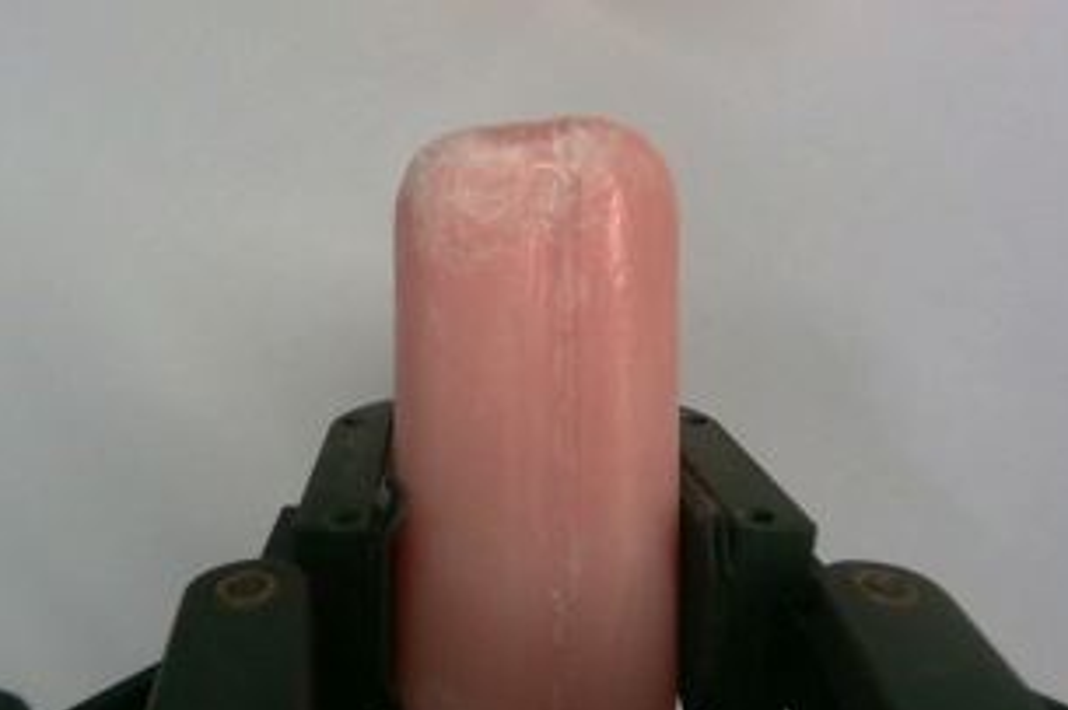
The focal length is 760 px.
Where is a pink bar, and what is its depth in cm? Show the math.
Location: (534, 393)
Opposite edges: (400, 479), (677, 479)
Size in the image = 677 - 400 = 277 px
Real size ≈ 2.8 cm
Distance = focal length * real size / size in the image = 760 * 2.8 / 277 = 7.7 cm
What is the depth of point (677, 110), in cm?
19.2
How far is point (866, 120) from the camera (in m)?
0.189
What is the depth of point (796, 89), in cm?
19.1
